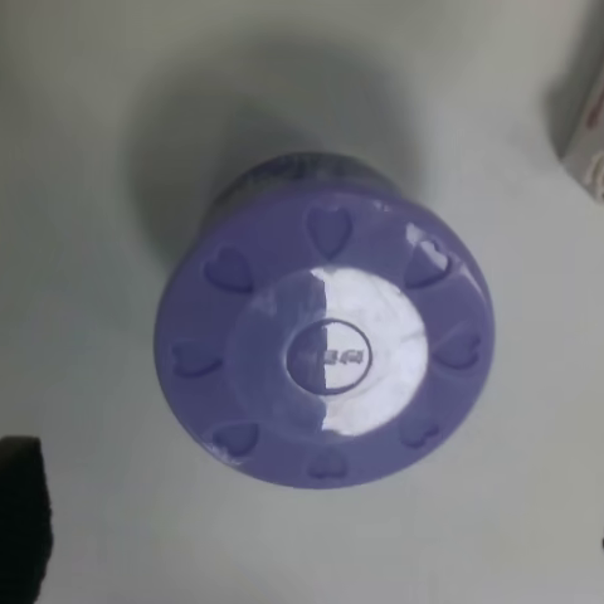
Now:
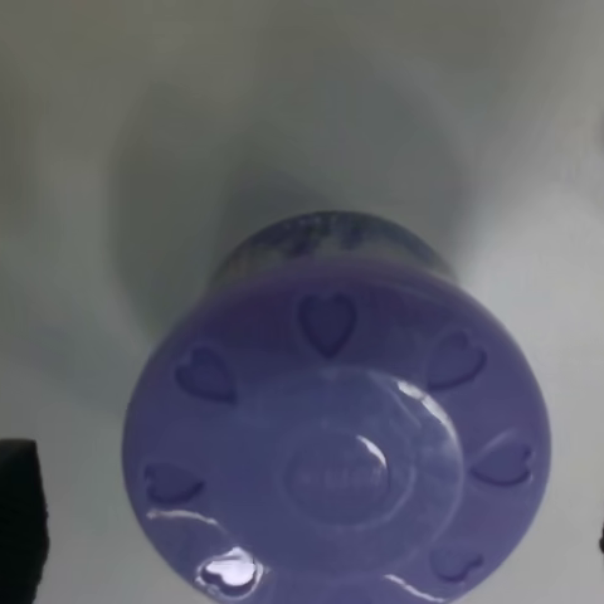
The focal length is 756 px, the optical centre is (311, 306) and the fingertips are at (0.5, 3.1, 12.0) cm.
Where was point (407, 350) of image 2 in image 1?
[390, 256]
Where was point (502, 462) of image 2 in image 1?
[457, 348]
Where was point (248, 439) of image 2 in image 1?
[260, 324]
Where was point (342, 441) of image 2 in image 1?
[335, 327]
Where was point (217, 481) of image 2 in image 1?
[233, 358]
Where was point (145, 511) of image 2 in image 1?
[170, 384]
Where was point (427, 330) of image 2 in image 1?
[406, 241]
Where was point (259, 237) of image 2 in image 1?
[257, 170]
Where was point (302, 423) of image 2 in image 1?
[305, 312]
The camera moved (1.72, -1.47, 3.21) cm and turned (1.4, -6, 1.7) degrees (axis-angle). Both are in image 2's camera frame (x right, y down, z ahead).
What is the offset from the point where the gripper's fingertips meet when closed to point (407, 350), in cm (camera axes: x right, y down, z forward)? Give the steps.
Same point in image 1: (390, 256)
Lens distortion: small
Corrected for the turn = (390, 256) rotated by (-1.4, 6, -1.7) degrees = (470, 270)
Disparity in y = 270 - 350 = -80 px
Pixels from centre = 270 - 306 = -36 px
Depth = (focal length * move down - pixels from centre * move ahead) / disparity = (756 * (-1.47) - (-36) * 3.21) / (-80) = (-1111.32 - (-115.56)) / (-80) = -995.76 / (-80) = 12.4 cm
Right of the camera = (x - centre x) * depth / focal length = (407 - 311) * 12.4 / 756 = 1.6 cm
Down from the camera = (y - centre y) * depth / focal length = (350 - 306) * 12.4 / 756 = 0.7 cm
Offset = (right, down, depth) - fingertips = (1.6, 0.7, 12.4) - (0.5, 3.1, 12.0) = (1.1, -2.4, 0.4) cm
Is that point where the fingertips would close? no
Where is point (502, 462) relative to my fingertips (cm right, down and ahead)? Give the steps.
Same point in image 1: (457, 348)
Lens distortion: small
Corrected for the turn = (457, 348) rotated by (-1.4, 6, -1.7) degrees = (543, 362)
Disparity in y = 362 - 462 = -100 px
Pixels from centre = 362 - 306 = 56 px
Depth = (focal length * move down - pixels from centre * move ahead) / disparity = (756 * (-1.47) - 56 * 3.21) / (-100) = (-1111.32 - 179.76) / (-100) = -1291.08 / (-100) = 12.9 cm
Right of the camera = (x - centre x) * depth / focal length = (502 - 311) * 12.9 / 756 = 3.3 cm
Down from the camera = (y - centre y) * depth / focal length = (462 - 306) * 12.9 / 756 = 2.7 cm
Offset = (right, down, depth) - fingertips = (3.3, 2.7, 12.9) - (0.5, 3.1, 12.0) = (2.8, -0.4, 0.9) cm
Is that point where the fingertips would close? maybe
